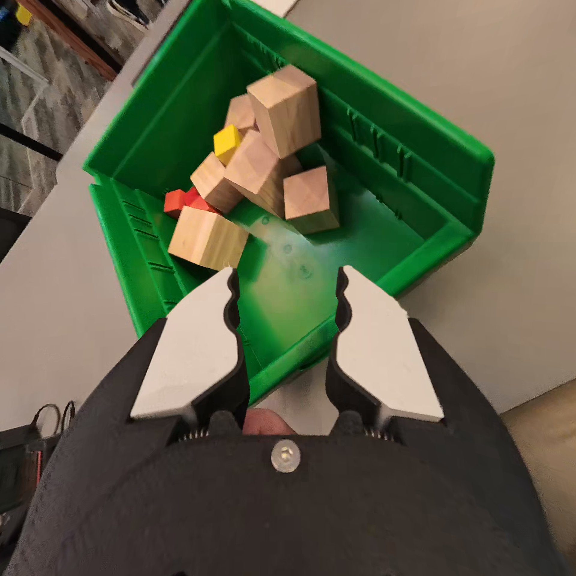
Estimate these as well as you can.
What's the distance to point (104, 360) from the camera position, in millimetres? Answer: 365 millimetres.
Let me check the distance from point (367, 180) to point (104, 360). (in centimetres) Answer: 43.0 centimetres.
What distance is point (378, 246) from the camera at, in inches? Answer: 8.1 inches.
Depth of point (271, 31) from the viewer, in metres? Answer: 0.175 metres.
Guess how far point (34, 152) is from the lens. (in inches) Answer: 100.9 inches.
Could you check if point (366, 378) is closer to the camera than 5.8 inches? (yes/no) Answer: Yes.
